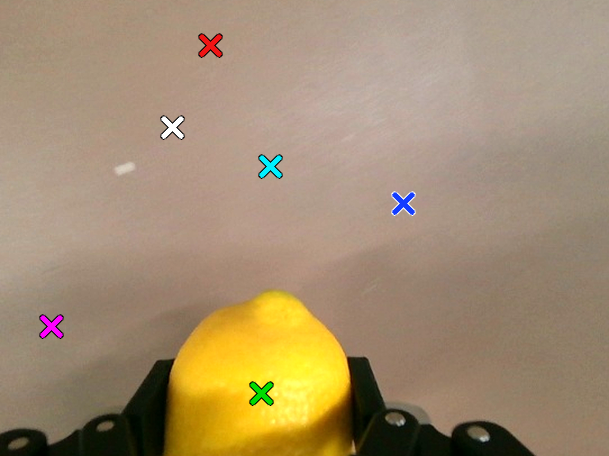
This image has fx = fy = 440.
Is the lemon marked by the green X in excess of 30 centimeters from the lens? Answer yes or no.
no
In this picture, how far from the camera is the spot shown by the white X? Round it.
approximately 22 centimeters
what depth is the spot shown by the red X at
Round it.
approximately 22 centimeters
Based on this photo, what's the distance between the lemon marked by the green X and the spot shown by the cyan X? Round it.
approximately 13 centimeters
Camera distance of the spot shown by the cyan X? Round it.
approximately 23 centimeters
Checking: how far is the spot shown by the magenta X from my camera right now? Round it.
approximately 22 centimeters
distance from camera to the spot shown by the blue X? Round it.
approximately 24 centimeters
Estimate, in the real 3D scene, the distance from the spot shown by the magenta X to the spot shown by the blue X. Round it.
approximately 20 centimeters
